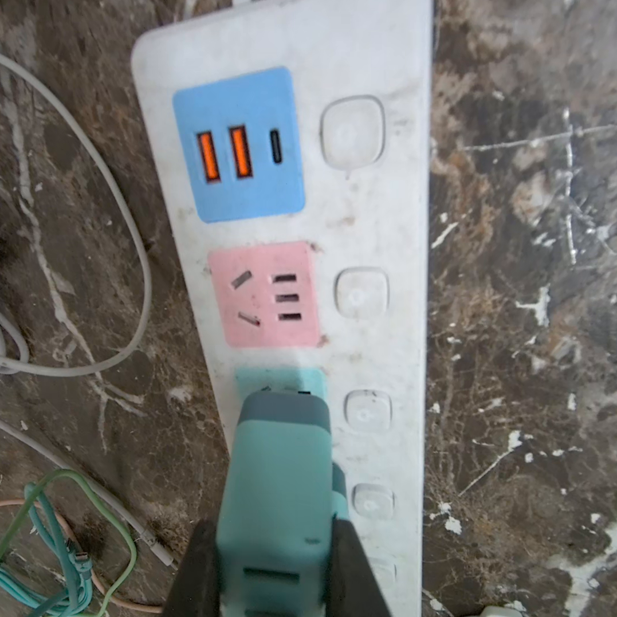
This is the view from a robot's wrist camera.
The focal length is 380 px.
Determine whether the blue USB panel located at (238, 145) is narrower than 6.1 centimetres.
Yes.
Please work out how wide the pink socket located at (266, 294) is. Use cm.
Probably around 3.3 centimetres.
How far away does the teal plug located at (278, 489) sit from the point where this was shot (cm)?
9.0 centimetres.
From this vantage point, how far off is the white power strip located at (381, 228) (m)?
Close to 0.108 metres.
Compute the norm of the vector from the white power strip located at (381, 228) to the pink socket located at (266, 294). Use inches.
My estimate is 1.6 inches.
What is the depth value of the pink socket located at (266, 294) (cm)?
Its depth is about 12.5 centimetres.
